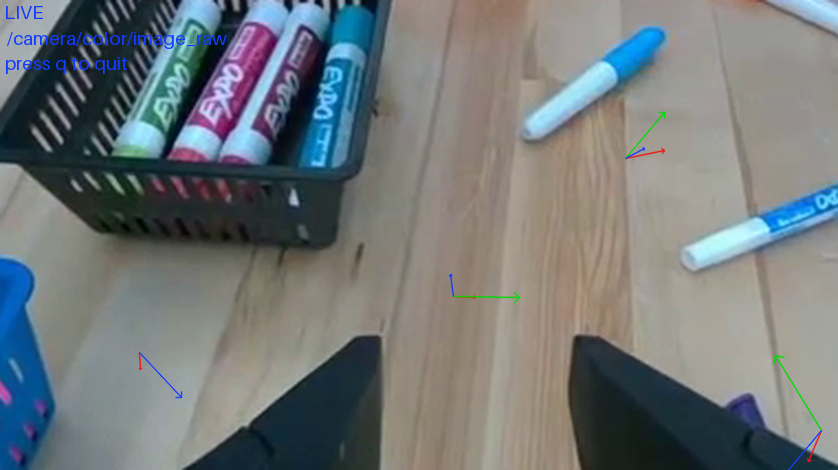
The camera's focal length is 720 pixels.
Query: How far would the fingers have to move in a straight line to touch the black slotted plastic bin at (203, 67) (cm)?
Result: 23.7
